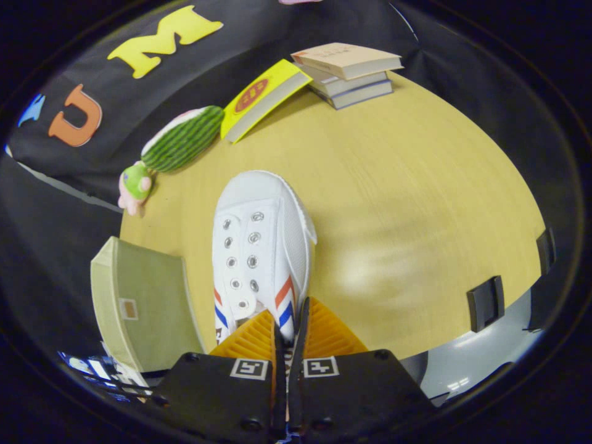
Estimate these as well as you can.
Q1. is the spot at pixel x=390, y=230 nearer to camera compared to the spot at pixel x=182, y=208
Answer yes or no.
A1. Yes.

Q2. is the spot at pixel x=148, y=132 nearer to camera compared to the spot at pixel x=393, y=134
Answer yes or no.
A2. No.

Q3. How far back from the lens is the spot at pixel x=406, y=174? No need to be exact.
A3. 17 cm.

